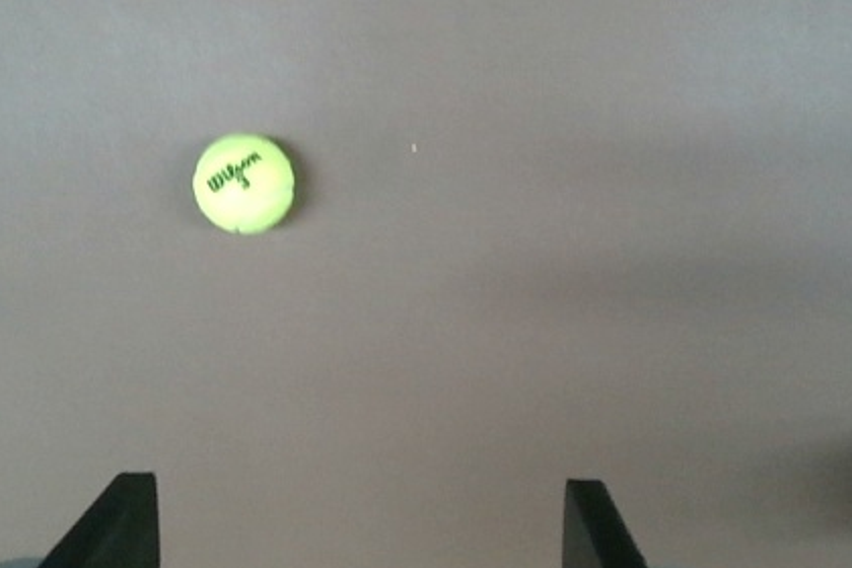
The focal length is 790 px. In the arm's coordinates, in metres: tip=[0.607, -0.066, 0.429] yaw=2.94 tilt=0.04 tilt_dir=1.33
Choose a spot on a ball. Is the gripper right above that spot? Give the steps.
Ball: pixel (244, 183)
Where the gripper would land: (397, 245)
Error right in the image ≈ -0.099 m
Error up in the image ≈ 0.052 m
Image right, in the arm's axes = (cos(yaw), sin(yaw)) = (cos(2.94), sin(2.94)) = (-0.980, 0.200)
Image up, in the arm's axes = (-sin(yaw), cos(yaw)) = (-0.200, -0.980)
Move = error right * image right + error up * image up = -0.099 * (-0.980, 0.200) + 0.052 * (-0.200, -0.980) = (0.087, -0.071) m
Target = tip + move = (0.607, -0.066) + (0.087, -0.071) = (0.694, -0.137) m
Distance to move = sqrt(0.087^2 + (-0.071)^2) = 0.112 m
Lined up (within 0.02 m)? 0.112 >= 0.02, so no
